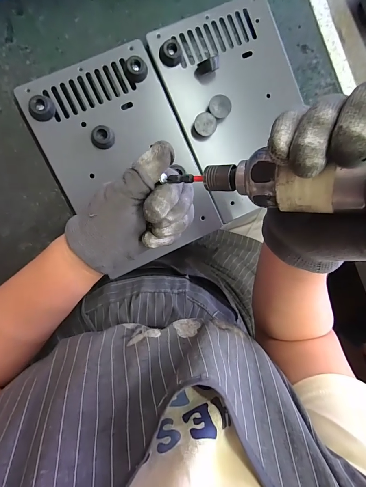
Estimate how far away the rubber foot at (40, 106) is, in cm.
30.2
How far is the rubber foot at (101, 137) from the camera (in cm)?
31.2
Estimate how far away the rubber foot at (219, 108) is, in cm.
32.5
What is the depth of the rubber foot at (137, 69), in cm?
31.0
